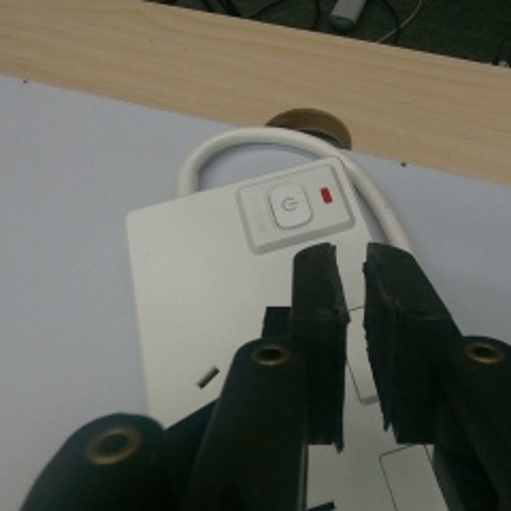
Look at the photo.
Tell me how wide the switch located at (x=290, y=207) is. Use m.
0.013 metres or so.
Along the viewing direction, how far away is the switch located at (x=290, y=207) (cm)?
16.7 centimetres or so.
